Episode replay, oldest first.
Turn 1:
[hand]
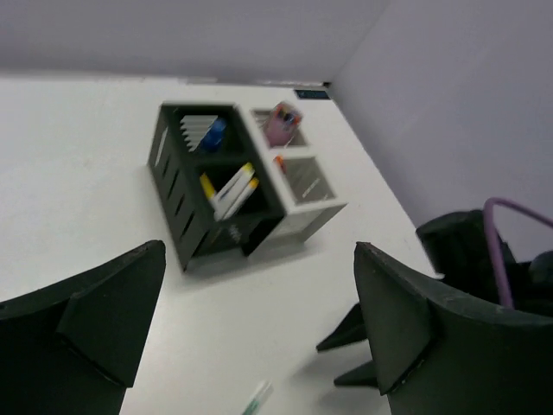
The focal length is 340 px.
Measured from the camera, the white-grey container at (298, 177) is 533 mm away.
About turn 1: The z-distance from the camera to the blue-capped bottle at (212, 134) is 423 mm.
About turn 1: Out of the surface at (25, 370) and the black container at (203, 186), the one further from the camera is the black container at (203, 186).
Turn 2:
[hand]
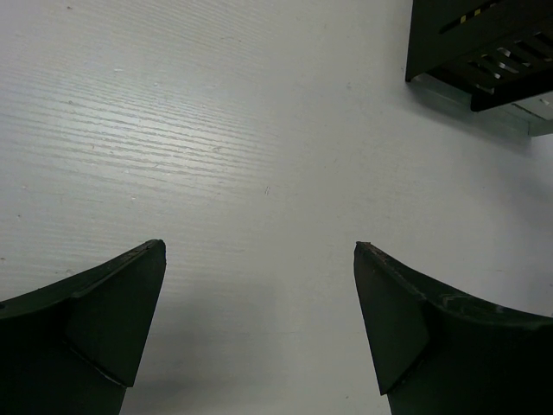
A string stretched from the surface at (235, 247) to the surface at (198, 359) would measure 82 mm.
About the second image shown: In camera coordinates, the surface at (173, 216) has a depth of 232 mm.
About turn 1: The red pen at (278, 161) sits 461 mm from the camera.
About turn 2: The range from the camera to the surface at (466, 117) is 364 mm.
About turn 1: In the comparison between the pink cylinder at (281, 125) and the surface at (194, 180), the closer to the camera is the surface at (194, 180).
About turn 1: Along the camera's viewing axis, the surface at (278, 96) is 765 mm out.
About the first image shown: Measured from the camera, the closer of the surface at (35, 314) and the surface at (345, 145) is the surface at (35, 314).
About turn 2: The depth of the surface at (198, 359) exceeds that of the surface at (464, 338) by 173 mm.
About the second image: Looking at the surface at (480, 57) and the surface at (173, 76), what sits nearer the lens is the surface at (173, 76).
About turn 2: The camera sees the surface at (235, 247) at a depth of 250 mm.
